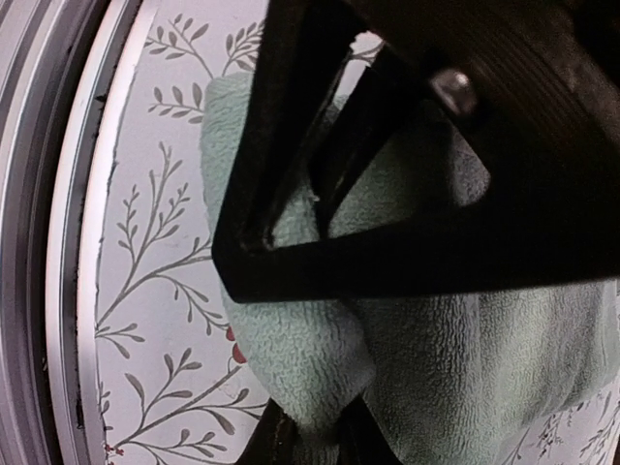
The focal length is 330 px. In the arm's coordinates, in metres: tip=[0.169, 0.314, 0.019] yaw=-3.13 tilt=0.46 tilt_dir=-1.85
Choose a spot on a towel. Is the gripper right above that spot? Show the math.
Towel: at (455, 372)
Going straight down, the gripper lands at: (310, 382)
Gap right in the image ~ 0.048 m
Gap up in the image ~ 0.002 m
Image right, in the arm's axes = (cos(yaw), sin(yaw)) = (cos(-3.13), sin(-3.13)) = (-1.000, -0.012)
Image up, in the arm's axes = (-sin(yaw), cos(yaw)) = (0.012, -1.000)
Move = gap right * image right + gap up * image up = 0.048 * (-1.000, -0.012) + 0.002 * (0.012, -1.000) = (-0.048, -0.003) m
New position = tip + move = (0.169, 0.314) + (-0.048, -0.003) = (0.121, 0.311) m
Length of the move = sqrt((-0.048)**2 + (-0.003)**2) = 0.048 m
Lined up (within 0.02 m)? 0.048 >= 0.02, so no
